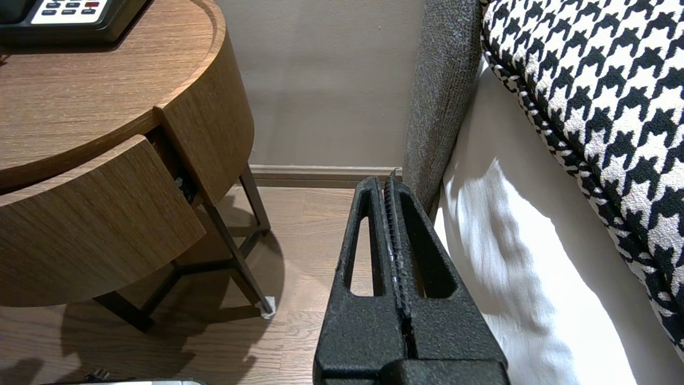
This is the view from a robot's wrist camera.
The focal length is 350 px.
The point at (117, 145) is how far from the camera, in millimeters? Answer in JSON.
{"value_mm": 348}
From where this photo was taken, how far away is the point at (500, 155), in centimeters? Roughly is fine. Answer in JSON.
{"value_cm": 44}
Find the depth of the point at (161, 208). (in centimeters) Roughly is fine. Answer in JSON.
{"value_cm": 40}
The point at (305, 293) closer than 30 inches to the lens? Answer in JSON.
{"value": false}
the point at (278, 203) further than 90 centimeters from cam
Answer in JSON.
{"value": true}
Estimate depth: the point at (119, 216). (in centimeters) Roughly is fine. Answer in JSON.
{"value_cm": 36}
